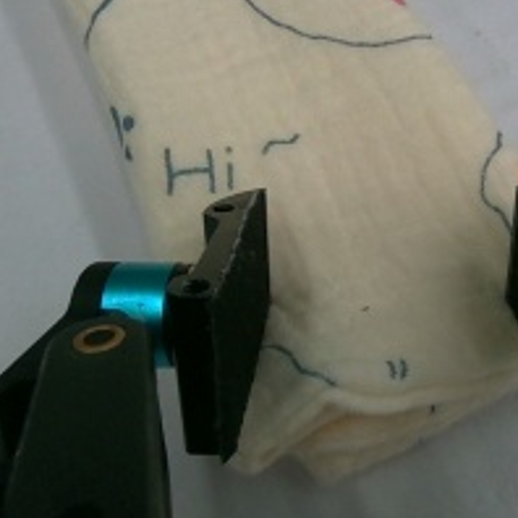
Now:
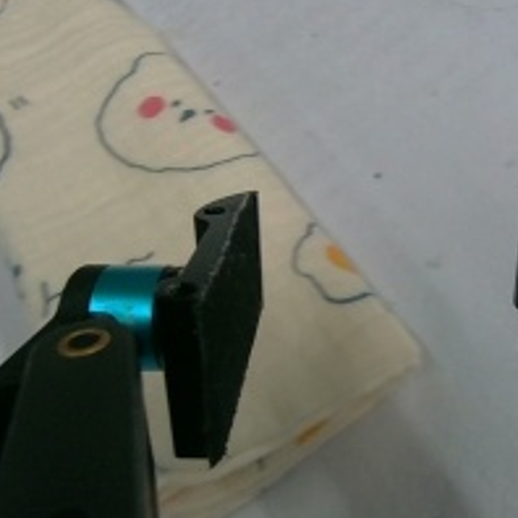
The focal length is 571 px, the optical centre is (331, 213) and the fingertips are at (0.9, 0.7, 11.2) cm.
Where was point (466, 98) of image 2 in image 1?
out of view
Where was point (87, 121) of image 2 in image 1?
out of view
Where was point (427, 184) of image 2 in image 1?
out of view
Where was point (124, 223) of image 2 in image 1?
[264, 93]
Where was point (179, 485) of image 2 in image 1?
[343, 409]
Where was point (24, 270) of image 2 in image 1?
[138, 125]
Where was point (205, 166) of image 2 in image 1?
[372, 43]
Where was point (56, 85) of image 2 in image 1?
out of view
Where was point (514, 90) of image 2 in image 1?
out of view
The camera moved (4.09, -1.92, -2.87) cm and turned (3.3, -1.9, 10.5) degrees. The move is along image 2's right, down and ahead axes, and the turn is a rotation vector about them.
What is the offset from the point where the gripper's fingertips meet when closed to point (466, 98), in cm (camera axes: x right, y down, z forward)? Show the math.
Match in image 1: out of view, so can't triangulate
Depth ≈ 17.5 cm
Right of the camera = (x - centre x) · depth / focal length = (466 - 331) · 17.5 / 571 = 4.1 cm
Down from the camera = (y - centre y) · depth / focal length = (98 - 213) · 17.5 / 571 = -3.5 cm
From the fingertips = (right, down, depth) - fingertips = (4.1, -3.5, 17.5) - (0.9, 0.7, 11.2) = (3.2, -4.2, 6.3) cm
Would the fingertips close on that exact spot? no
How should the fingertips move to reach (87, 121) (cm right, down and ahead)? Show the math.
Match in image 1: out of view, so can't triangulate
Depth ≈ 16.7 cm
Right of the camera = (x - centre x) · depth / focal length = (87 - 331) · 16.7 / 571 = -7.1 cm
Down from the camera = (y - centre y) · depth / focal length = (121 - 213) · 16.7 / 571 = -2.7 cm
From the fingertips = (right, down, depth) - fingertips = (-7.1, -2.7, 16.7) - (0.9, 0.7, 11.2) = (-8.0, -3.4, 5.5) cm
Would the fingertips close on that exact spot? no
